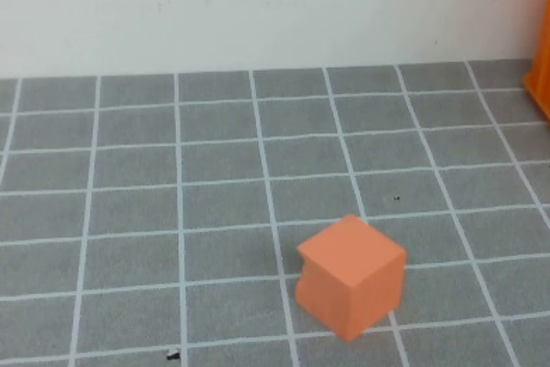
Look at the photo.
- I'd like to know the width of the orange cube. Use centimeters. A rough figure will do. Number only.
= 5
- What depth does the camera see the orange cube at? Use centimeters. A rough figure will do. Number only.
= 37
